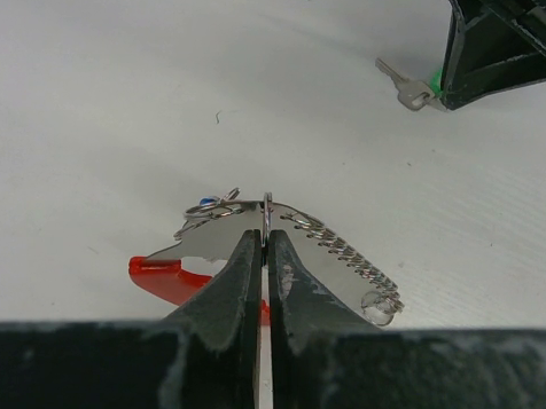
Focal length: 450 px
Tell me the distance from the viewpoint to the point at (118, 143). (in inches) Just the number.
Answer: 12.2
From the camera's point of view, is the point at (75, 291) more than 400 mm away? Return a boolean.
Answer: false
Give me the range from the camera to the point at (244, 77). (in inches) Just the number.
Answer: 12.9
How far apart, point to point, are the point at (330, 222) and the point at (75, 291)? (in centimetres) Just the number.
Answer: 16.2
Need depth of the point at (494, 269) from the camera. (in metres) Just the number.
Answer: 0.272
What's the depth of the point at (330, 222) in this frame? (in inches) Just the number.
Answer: 11.2
